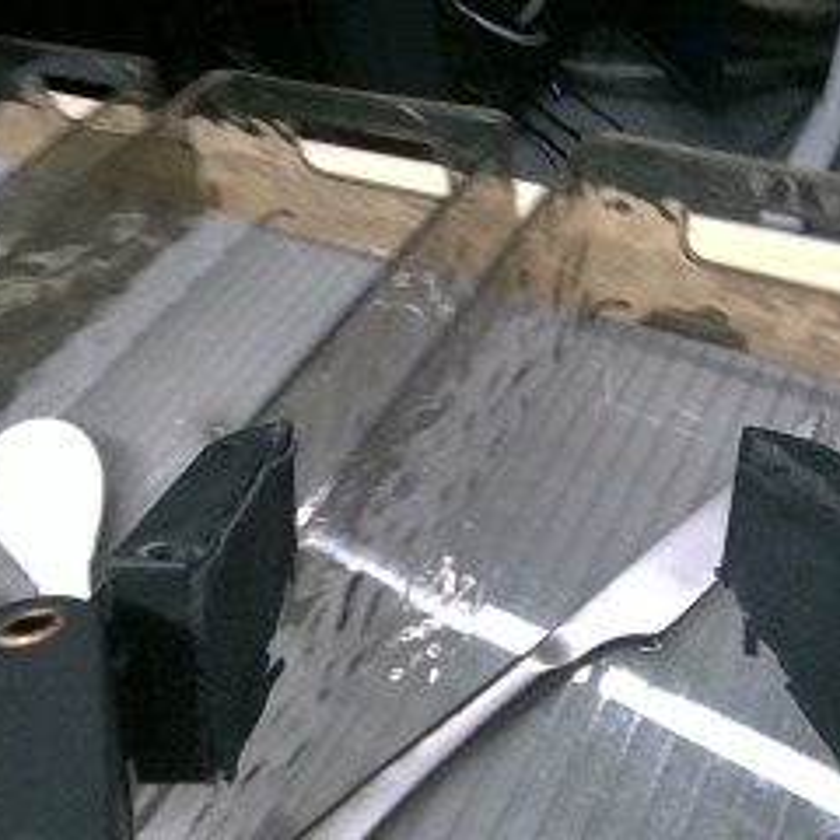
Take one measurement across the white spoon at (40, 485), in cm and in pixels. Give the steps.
Real size ≈ 5.9 cm
Edges: (27, 573), (51, 421)
Size in pixels = √((51 - 27)² + (573 - 421)²) = 154 px
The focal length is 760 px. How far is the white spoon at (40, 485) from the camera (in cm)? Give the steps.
Depth = focal length × real size / size in pixels = 760 × 5.9 / 154 = 29.1 cm
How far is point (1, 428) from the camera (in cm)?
32.0
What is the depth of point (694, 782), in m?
0.200
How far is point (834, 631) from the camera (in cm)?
7.8
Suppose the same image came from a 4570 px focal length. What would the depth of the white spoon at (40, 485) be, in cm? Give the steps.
Depth = focal length × real size / size in pixels = 4570 × 5.9 / 154 = 175.1 cm
